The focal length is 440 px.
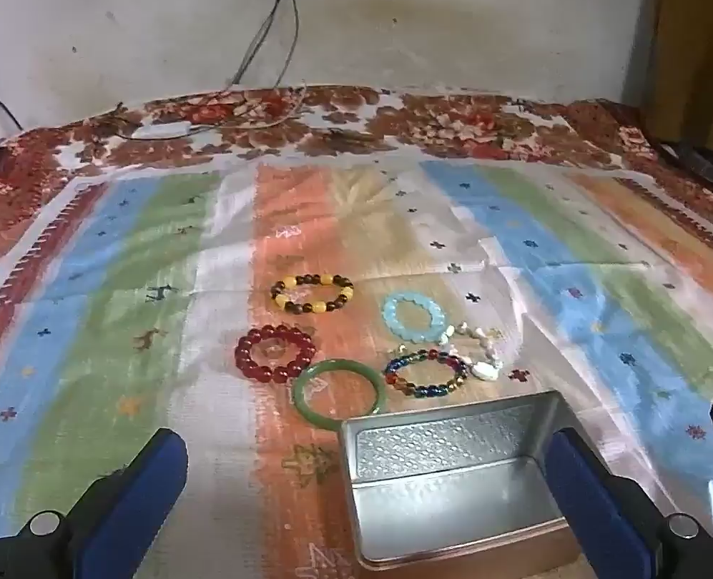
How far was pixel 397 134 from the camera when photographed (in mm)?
969

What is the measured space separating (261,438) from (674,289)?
57.4cm

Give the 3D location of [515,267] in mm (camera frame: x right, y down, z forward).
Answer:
(196, -28, 516)

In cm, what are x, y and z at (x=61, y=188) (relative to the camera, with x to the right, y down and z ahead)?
(-57.8, -20.6, 70.8)

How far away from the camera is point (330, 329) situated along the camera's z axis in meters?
0.414

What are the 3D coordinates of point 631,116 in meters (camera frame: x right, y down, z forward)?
(0.840, -0.546, 1.090)

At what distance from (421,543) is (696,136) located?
1327mm

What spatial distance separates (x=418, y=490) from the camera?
265mm

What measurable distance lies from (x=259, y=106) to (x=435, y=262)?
754 millimetres

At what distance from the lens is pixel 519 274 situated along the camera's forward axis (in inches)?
19.80

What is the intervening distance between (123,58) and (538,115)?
3.754ft

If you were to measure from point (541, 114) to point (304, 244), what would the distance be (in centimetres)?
93.2

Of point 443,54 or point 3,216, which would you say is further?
point 443,54

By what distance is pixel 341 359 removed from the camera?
14.83 inches

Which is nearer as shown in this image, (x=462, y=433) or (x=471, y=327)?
(x=462, y=433)

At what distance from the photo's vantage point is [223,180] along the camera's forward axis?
718 mm

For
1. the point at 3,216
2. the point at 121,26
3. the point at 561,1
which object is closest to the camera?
the point at 3,216

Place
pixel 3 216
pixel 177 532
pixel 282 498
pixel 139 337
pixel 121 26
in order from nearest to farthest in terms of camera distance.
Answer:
pixel 177 532
pixel 282 498
pixel 139 337
pixel 3 216
pixel 121 26

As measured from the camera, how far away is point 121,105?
995mm

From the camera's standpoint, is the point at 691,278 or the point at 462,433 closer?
the point at 462,433

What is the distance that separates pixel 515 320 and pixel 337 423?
0.224 metres

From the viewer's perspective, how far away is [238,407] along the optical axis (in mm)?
322

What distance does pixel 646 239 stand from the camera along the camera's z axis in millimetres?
645
